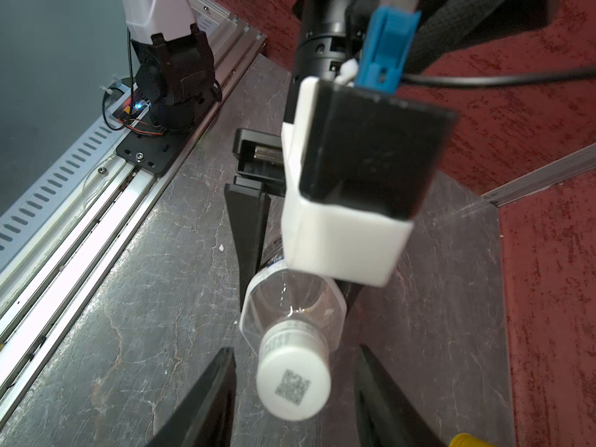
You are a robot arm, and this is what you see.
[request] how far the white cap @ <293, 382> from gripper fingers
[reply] Approximately 0.6 centimetres
